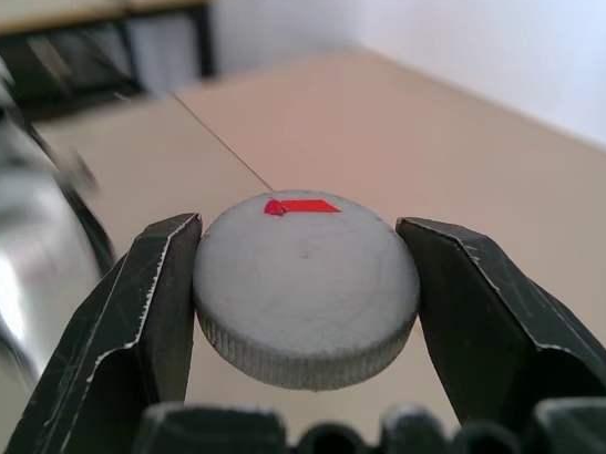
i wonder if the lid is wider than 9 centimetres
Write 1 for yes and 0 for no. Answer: 0
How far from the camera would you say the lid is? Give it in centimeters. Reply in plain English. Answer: I'd estimate 8.4 centimetres.
